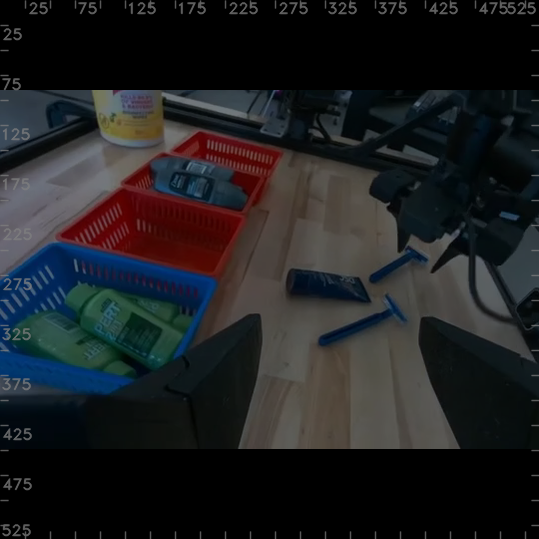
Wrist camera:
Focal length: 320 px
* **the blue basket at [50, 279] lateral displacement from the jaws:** left 24.7 cm
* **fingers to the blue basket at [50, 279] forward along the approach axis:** 17.1 cm
